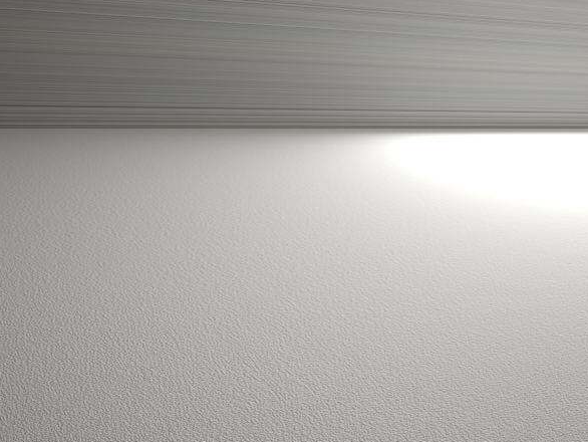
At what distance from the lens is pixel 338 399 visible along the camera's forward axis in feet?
5.57

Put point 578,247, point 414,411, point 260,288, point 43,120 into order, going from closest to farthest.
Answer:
point 414,411 < point 260,288 < point 578,247 < point 43,120

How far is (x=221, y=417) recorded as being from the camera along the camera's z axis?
160 centimetres

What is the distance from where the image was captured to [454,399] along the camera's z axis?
174cm

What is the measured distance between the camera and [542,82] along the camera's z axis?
4847 mm

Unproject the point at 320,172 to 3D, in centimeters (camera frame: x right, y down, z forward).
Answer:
(10, -19, 342)

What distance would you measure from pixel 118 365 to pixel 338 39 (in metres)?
2.75

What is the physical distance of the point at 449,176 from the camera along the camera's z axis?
357 cm

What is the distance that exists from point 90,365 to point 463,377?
734 millimetres

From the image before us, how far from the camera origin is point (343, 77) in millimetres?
4269

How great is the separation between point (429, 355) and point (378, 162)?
1.85 metres

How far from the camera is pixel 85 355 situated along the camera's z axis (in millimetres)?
1776

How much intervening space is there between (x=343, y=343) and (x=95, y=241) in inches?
32.3

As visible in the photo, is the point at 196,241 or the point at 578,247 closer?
the point at 196,241

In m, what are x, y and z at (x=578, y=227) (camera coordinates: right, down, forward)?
(0.96, 0.02, 3.00)

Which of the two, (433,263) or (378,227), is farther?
(378,227)

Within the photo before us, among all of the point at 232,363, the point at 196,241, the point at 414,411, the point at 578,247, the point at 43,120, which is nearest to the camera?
the point at 414,411

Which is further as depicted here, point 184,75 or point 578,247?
point 184,75

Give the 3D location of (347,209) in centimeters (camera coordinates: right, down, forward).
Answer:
(18, -4, 295)

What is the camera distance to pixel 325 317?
2059 mm

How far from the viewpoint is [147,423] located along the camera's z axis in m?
1.56

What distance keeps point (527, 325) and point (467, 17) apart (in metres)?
2.72

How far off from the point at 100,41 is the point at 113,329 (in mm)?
2091
